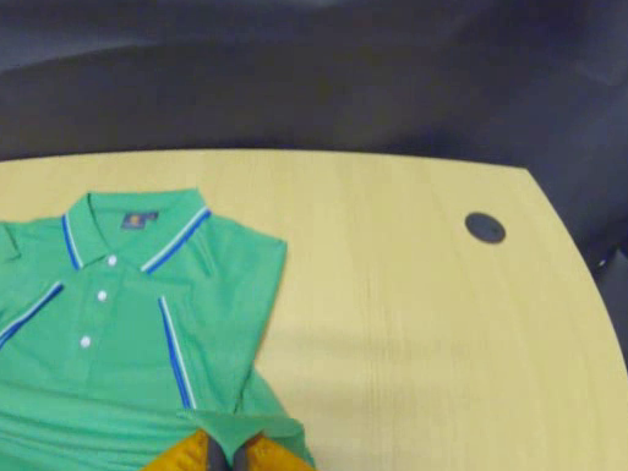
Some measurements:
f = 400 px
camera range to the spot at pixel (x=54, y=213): 42.8 centimetres
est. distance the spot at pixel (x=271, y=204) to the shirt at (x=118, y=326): 23.9 centimetres
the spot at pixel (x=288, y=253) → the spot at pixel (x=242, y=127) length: 23.5 centimetres
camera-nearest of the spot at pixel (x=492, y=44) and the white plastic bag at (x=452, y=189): not in the image
